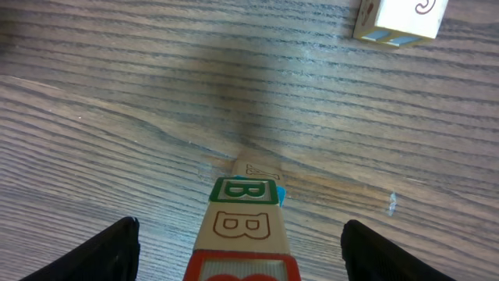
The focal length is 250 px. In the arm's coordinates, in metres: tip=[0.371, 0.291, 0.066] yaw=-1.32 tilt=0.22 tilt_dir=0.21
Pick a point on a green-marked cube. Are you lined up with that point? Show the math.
Green-marked cube: at (239, 190)
Going straight down, the gripper lands at: (246, 178)
Offset right in the image: about -0.003 m
Offset up in the image: about 0.008 m (as if seen from straight overhead; perspective puts the point's pixel below the landing spot)
Image right, in the arm's axes = (cos(yaw), sin(yaw)) = (cos(-1.32), sin(-1.32)) = (0.248, -0.969)
Image up, in the arm's axes = (-sin(yaw), cos(yaw)) = (0.969, 0.248)
Move = offset right * image right + offset up * image up = -0.003 * (0.248, -0.969) + 0.008 * (0.969, 0.248) = (0.007, 0.005) m
Goal = tip + move = (0.371, 0.291) + (0.007, 0.005) = (0.378, 0.296) m
Length of the move = sqrt(0.007^2 + 0.005^2) = 0.009 m
Lined up (within 0.02 m)? 0.009 < 0.02, so yes
